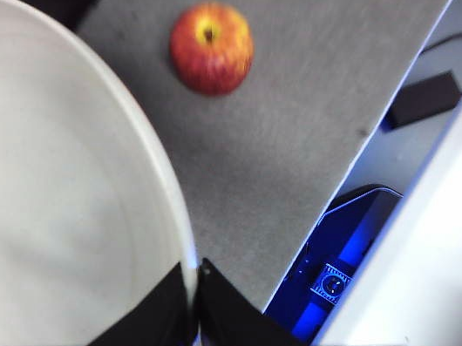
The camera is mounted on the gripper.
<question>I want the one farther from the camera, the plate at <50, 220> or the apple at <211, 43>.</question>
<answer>the apple</answer>
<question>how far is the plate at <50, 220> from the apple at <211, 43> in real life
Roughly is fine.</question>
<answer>22 cm</answer>
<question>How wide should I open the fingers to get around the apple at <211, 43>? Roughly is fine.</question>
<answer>7 cm</answer>
